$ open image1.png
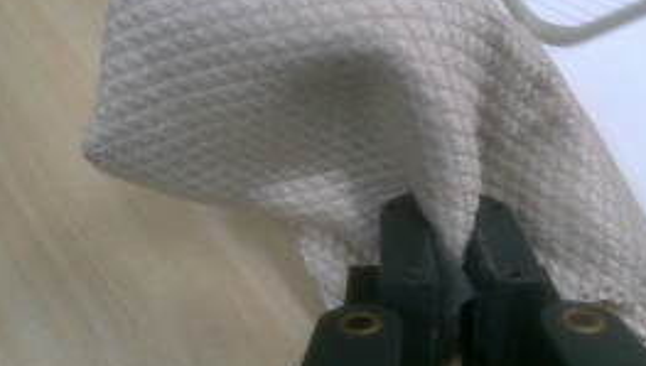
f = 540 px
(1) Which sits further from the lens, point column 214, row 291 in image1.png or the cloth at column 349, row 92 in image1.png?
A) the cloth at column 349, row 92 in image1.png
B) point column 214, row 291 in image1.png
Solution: B
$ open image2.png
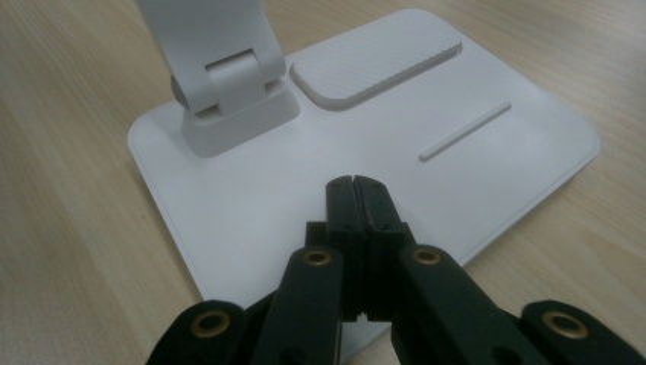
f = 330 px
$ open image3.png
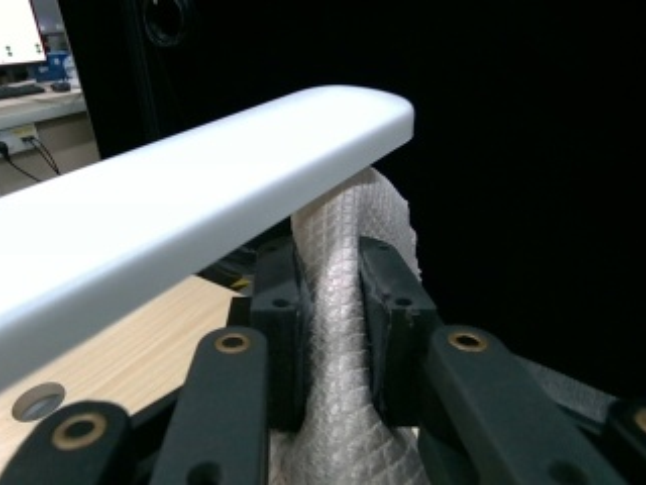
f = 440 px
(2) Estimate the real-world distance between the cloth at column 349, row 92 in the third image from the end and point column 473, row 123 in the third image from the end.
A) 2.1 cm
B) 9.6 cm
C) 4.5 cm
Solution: A
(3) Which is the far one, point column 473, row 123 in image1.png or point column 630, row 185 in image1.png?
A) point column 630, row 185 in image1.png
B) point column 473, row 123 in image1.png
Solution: A
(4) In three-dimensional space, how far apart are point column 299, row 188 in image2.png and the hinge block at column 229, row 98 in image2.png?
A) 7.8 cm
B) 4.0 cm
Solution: B
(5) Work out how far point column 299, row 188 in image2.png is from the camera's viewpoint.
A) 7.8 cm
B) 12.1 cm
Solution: B
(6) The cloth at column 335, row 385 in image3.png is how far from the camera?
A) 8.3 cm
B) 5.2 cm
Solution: A
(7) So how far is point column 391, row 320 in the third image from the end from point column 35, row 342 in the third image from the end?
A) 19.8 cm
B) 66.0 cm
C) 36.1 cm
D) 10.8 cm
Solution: D
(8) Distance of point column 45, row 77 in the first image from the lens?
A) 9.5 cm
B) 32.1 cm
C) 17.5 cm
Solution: C
